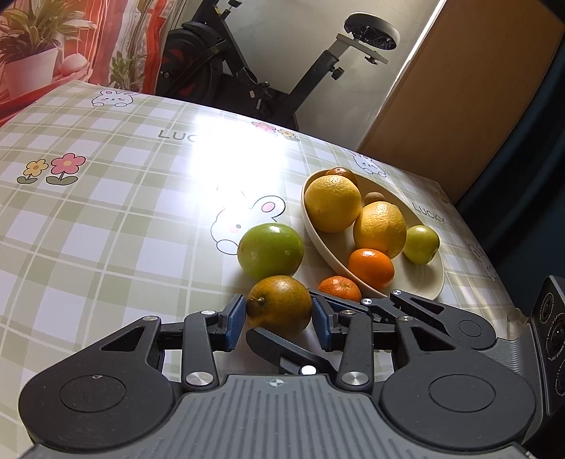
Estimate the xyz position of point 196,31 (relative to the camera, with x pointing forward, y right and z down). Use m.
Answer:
(0.812, -0.332, -0.859)

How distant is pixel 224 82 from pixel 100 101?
0.804m

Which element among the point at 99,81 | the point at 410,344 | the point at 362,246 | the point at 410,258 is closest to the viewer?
the point at 410,344

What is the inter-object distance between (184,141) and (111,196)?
0.421 ft

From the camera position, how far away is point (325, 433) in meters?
0.043

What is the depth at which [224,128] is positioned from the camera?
0.351 meters

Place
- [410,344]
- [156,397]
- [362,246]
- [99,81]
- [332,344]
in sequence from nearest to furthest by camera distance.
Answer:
[156,397], [410,344], [332,344], [362,246], [99,81]

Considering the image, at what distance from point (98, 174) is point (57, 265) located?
10.7cm

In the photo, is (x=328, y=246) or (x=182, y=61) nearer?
(x=328, y=246)

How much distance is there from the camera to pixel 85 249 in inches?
6.28

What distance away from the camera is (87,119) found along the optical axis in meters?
0.257

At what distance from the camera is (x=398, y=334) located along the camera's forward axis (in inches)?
3.31

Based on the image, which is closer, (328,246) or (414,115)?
(328,246)

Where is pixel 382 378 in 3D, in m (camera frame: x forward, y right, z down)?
(0.173, 0.082, 0.109)

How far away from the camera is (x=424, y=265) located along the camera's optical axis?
28.9cm

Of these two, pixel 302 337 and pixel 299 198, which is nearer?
pixel 302 337

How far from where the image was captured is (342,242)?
0.262 meters

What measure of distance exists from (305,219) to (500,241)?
56.2 cm

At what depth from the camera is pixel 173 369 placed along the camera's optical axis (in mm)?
133

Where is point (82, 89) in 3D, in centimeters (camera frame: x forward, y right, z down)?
(31.0, -34.0, -26.1)

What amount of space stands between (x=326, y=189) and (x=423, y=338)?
169mm

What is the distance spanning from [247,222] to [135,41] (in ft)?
2.902

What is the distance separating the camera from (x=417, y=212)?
0.401 meters
